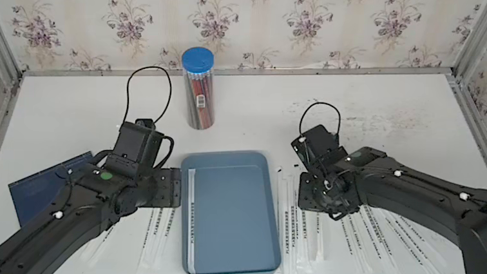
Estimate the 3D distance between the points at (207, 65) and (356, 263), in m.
0.49
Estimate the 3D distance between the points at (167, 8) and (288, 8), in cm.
29.3
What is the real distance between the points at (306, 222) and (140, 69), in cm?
45.9
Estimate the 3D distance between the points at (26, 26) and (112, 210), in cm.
73.9
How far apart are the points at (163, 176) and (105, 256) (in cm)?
25.3
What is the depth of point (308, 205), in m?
0.85
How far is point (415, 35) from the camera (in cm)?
119.9
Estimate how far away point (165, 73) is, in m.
0.81
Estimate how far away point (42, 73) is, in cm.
126.2
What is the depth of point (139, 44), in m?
1.21
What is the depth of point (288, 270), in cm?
89.7
